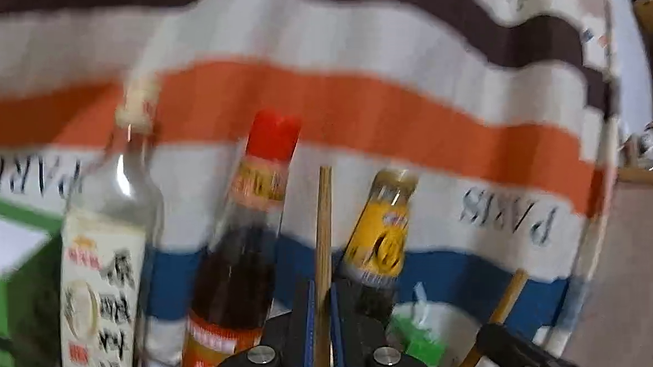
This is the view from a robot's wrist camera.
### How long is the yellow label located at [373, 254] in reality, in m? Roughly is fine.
0.06m, roughly.

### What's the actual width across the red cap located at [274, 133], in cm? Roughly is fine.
3cm or so.

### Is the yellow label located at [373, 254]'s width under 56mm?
yes

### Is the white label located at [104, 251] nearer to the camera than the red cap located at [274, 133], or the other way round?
The white label is nearer.

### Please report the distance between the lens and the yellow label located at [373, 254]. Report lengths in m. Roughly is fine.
I'd estimate 0.26m.

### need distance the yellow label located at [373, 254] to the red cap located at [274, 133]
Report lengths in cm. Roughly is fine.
Straight line: 12cm.

